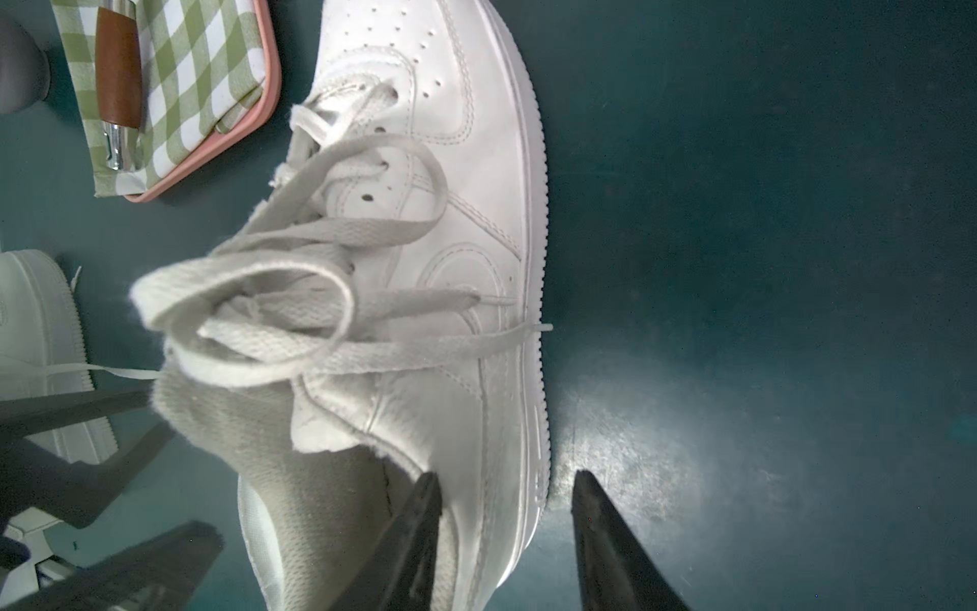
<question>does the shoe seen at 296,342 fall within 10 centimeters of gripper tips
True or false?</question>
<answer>true</answer>
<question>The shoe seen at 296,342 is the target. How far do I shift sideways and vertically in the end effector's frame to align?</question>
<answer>left: 5.4 centimeters, up: 3.7 centimeters</answer>
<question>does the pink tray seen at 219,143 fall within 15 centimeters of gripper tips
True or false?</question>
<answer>false</answer>
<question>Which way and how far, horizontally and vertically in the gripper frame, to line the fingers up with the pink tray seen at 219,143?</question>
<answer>left: 20.2 centimeters, up: 7.2 centimeters</answer>
